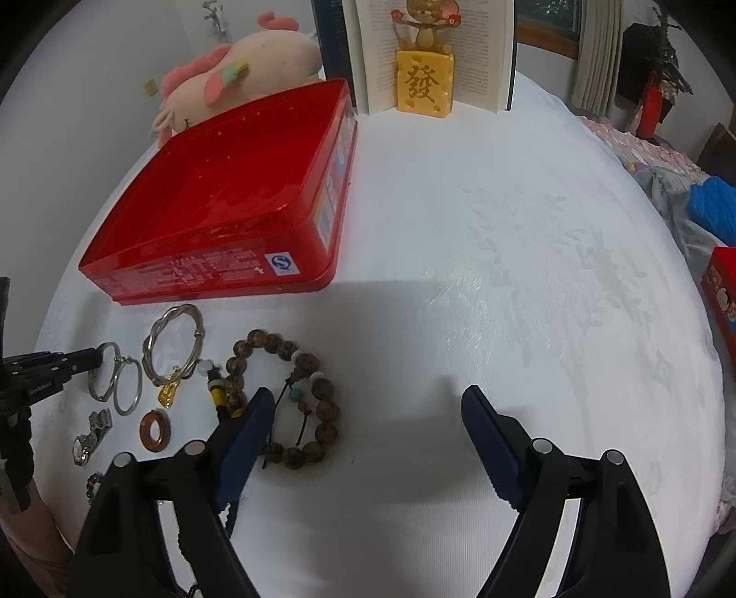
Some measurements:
What's the spatial distance between pixel (x=170, y=202) and the gold figurine at (x=426, y=83)? Give it in inches. Roughly is fine. Reply in plain English.
Answer: The gold figurine at (x=426, y=83) lies at a distance from pixel (x=170, y=202) of about 14in.
Say the depth of the gold figurine at (x=426, y=83). Give it in inches. Roughly is fine. Reply in plain English.
Answer: The gold figurine at (x=426, y=83) has a depth from the camera of 10in.
Is distance camera to pixel (x=175, y=365) smaller than 10in?
Answer: yes
Pixel (x=175, y=400) from pixel (x=175, y=365), distance? Give it in inches. Roughly is fine. Reply in plain English.
Answer: The actual distance between pixel (x=175, y=400) and pixel (x=175, y=365) is close to 1in.
Give me the direct distance from pixel (x=496, y=92) to pixel (x=479, y=370). Give it in inches. Roughly is fine. Reply in plain English.
Answer: The vector from pixel (x=496, y=92) to pixel (x=479, y=370) has a length of 14in.
How far back from the lens is pixel (x=170, y=202)? Give it in inches. Roughly is fine. Reply in plain English.
Answer: The depth of pixel (x=170, y=202) is 11in.
Between pixel (x=175, y=400) and pixel (x=176, y=305), what's closest to the camera? Reply in plain English.
Answer: Between pixel (x=176, y=305) and pixel (x=175, y=400), the nearer to the camera turns out to be pixel (x=175, y=400).
So which is further, pixel (x=479, y=370) or pixel (x=237, y=174)? Reply in plain English.
Answer: Between pixel (x=237, y=174) and pixel (x=479, y=370), the one that lies farther from the camera is pixel (x=237, y=174).
